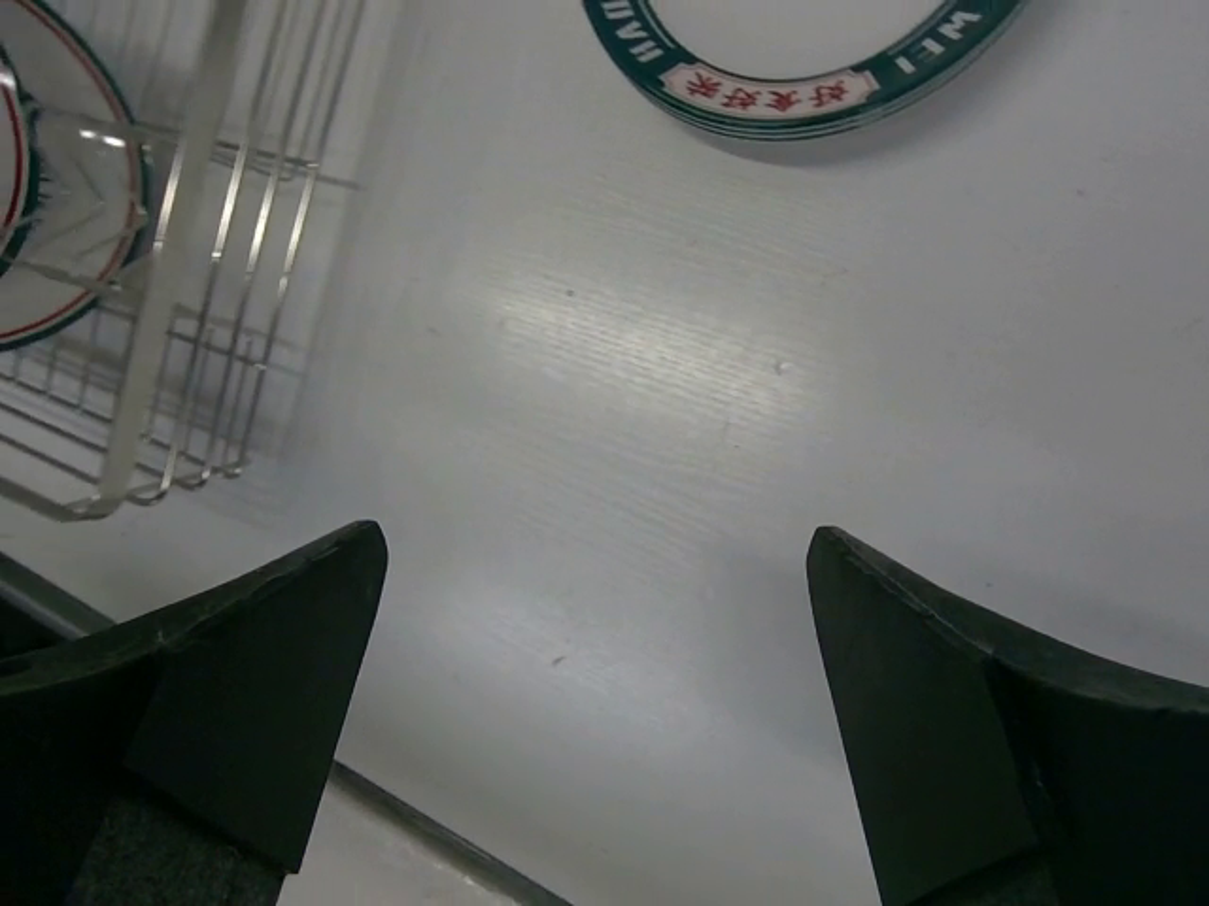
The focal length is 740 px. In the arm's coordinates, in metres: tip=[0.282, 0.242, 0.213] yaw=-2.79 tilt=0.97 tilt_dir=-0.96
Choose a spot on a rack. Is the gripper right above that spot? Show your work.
Rack: pixel (161, 425)
Going straight down, the gripper lands at: (749, 522)
Gap right in the image ≈ -0.341 m
Gap up in the image ≈ 0.053 m
Image right, in the arm's axes = (cos(yaw), sin(yaw)) = (cos(-2.79), sin(-2.79)) = (-0.939, -0.344)
Image up, in the arm's axes = (-sin(yaw), cos(yaw)) = (0.344, -0.939)
Move = gap right × image right + gap up × image up = -0.341 × (-0.939, -0.344) + 0.053 × (0.344, -0.939) = (0.338, 0.068) m
Target = tip + move = (0.282, 0.242) + (0.338, 0.068) = (0.620, 0.310) m
Distance to move = √(0.338² + 0.068²) = 0.345 m
Lined up (within 0.02 m)? 0.345 ≥ 0.02, so no
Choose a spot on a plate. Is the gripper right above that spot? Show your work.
Plate: pixel (89, 218)
Going straight down, the gripper lands at: (749, 522)
Gap right in the image ≈ -0.354 m
Gap up in the image ≈ 0.165 m
Image right, in the arm's axes = (cos(yaw), sin(yaw)) = (cos(-2.79), sin(-2.79)) = (-0.939, -0.344)
Image up, in the arm's axes = (-sin(yaw), cos(yaw)) = (0.344, -0.939)
Move = gap right × image right + gap up × image up = -0.354 × (-0.939, -0.344) + 0.165 × (0.344, -0.939) = (0.389, -0.033) m
Target = tip + move = (0.282, 0.242) + (0.389, -0.033) = (0.671, 0.209) m
Distance to move = √(0.389² + (-0.033)²) = 0.390 m
Lined up (within 0.02 m)? 0.390 ≥ 0.02, so no
